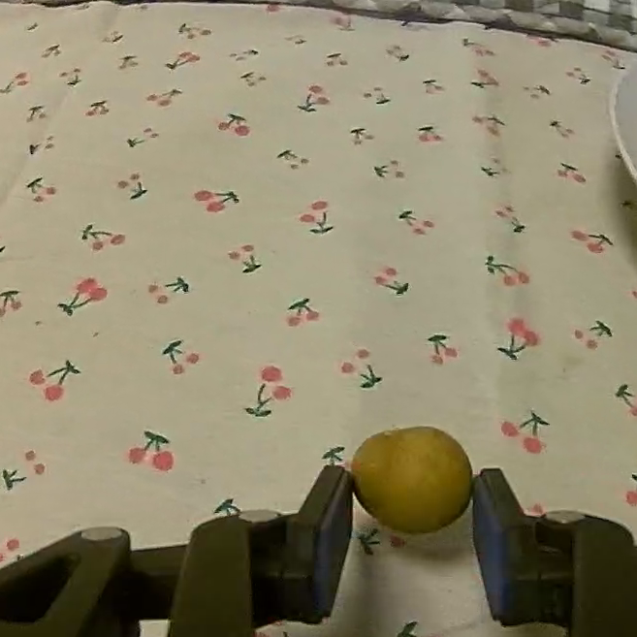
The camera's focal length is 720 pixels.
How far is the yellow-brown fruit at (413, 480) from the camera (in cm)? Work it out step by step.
Actual size ≈ 2.4 cm
Endpoints: (399, 428), (429, 533)
Apparent size = √((429 - 399)² + (533 - 428)²) = 109 px
Distance = focal length · actual size / apparent size = 720 · 2.4 / 109 = 15.9 cm
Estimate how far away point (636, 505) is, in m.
0.214
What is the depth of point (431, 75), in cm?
34.8
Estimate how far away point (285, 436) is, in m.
0.212
